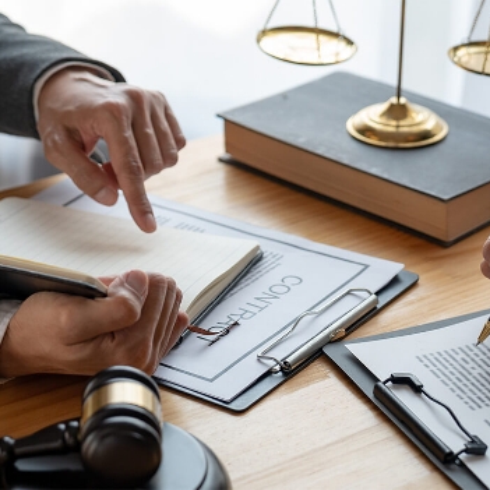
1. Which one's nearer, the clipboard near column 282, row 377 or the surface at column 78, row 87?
The clipboard near column 282, row 377
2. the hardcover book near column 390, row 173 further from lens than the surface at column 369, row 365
Yes
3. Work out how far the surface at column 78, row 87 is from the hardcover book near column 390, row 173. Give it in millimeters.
231 mm
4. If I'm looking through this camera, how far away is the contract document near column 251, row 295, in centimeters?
97.6 cm
